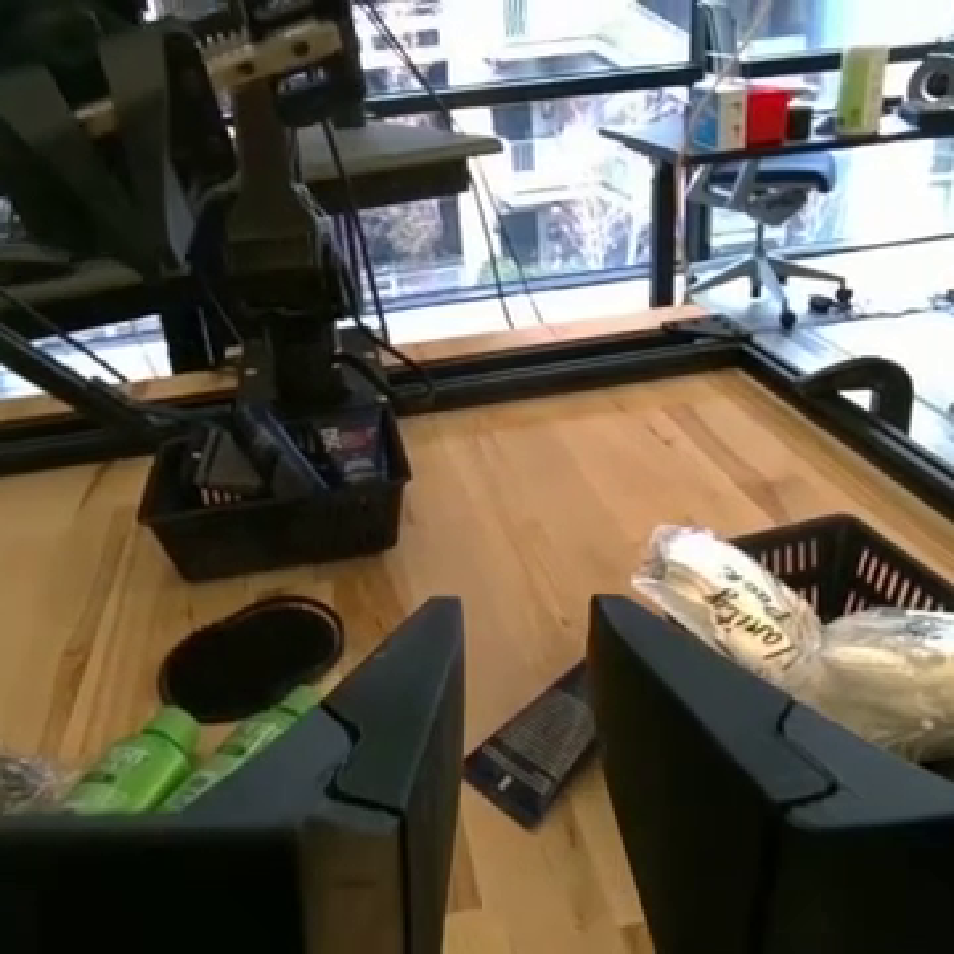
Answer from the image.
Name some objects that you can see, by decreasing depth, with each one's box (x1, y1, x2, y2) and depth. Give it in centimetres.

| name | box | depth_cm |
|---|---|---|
| office chair | [686, 151, 851, 329] | 303.5 |
| red box | [745, 85, 795, 146] | 215.7 |
| cardboard box | [689, 77, 747, 151] | 215.1 |
| black plastic basket | [140, 413, 411, 580] | 48.9 |
| black round coaster | [159, 596, 344, 723] | 42.8 |
| green bottle | [64, 708, 199, 814] | 34.9 |
| white plastic-wrapped package | [633, 525, 822, 692] | 34.0 |

